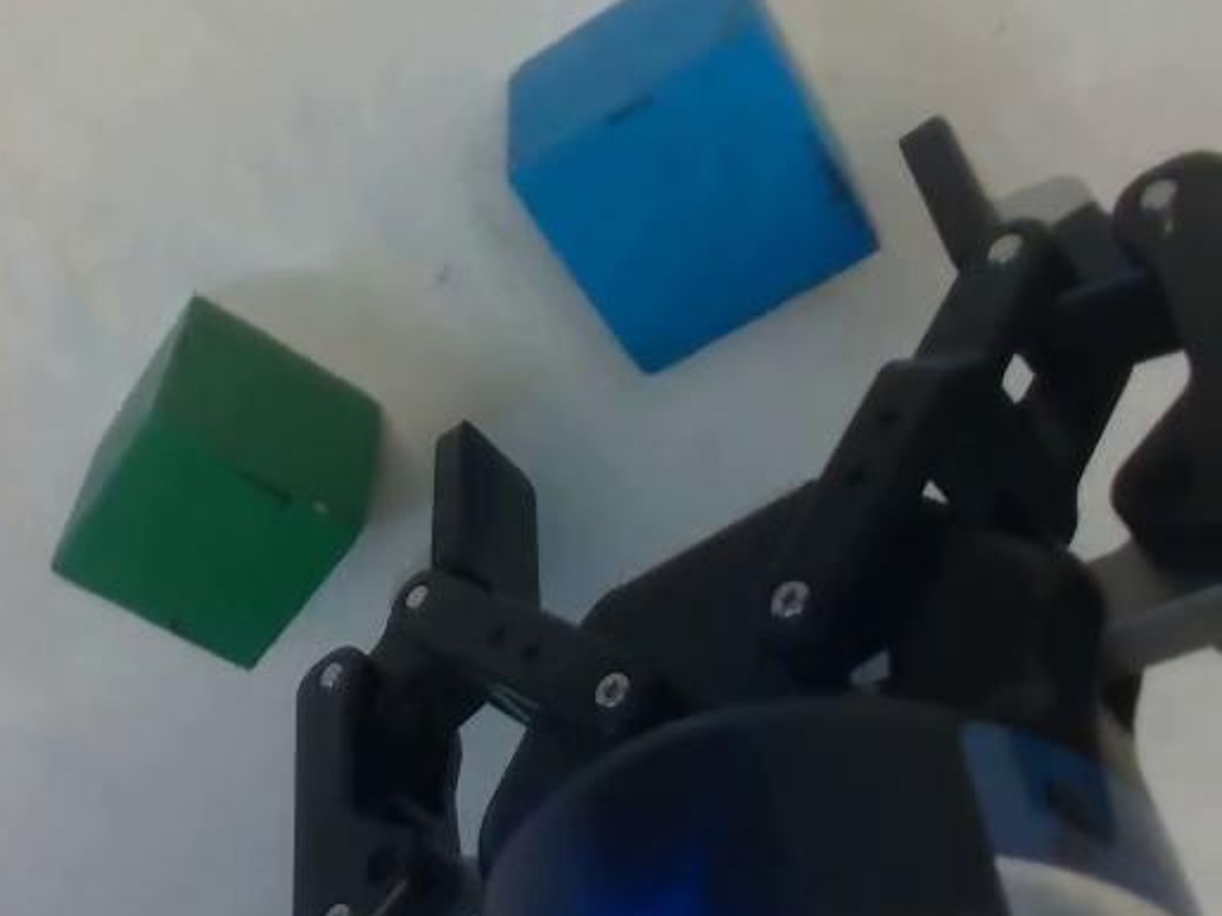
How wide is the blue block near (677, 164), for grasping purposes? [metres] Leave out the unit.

0.049

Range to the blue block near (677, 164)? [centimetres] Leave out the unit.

24.7

